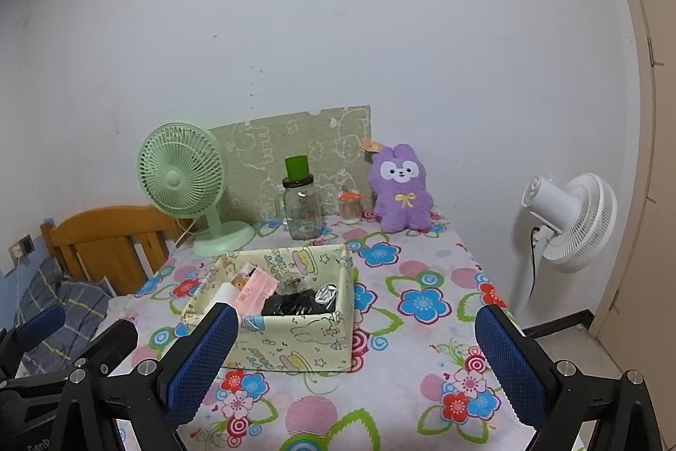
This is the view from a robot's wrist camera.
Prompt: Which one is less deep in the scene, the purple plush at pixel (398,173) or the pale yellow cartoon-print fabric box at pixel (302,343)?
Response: pale yellow cartoon-print fabric box

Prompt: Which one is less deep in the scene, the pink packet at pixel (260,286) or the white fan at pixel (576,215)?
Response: pink packet

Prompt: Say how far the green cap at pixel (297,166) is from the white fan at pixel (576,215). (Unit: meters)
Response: 0.715

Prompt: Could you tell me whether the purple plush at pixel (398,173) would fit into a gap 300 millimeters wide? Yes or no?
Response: Yes.

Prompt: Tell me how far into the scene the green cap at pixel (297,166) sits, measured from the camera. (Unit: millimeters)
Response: 607

